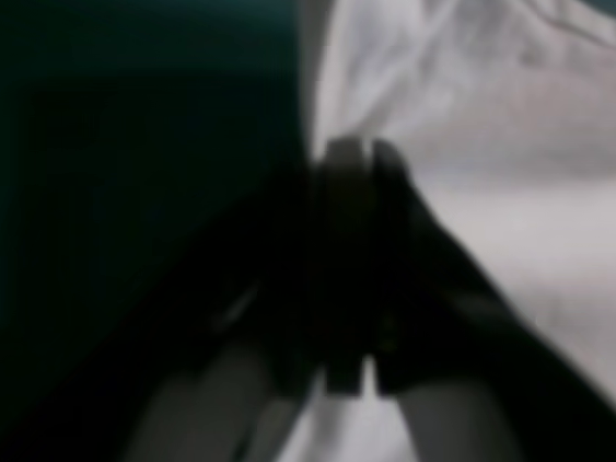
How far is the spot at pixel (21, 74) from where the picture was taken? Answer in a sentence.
The estimated depth of the spot at pixel (21, 74) from the camera is 12.6 centimeters.

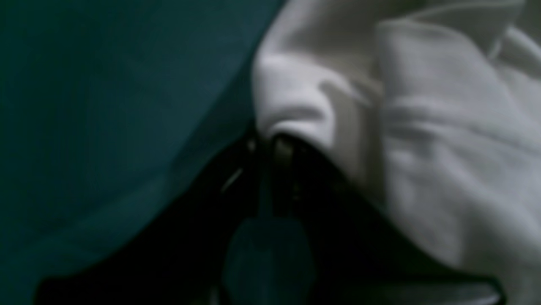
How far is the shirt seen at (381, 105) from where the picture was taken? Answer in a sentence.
The estimated depth of the shirt seen at (381, 105) from the camera is 12.6 centimeters.

